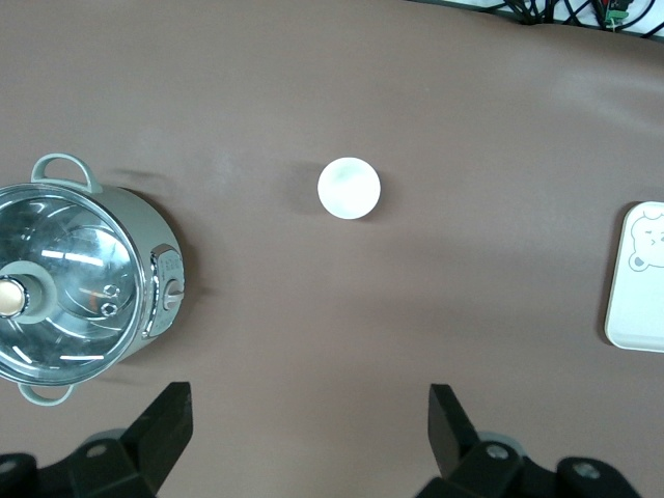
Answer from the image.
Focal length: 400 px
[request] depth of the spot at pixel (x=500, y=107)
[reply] 0.573 metres
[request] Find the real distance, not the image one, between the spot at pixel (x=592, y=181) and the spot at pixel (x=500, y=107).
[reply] 0.175 metres
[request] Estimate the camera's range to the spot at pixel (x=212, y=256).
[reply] 0.598 metres
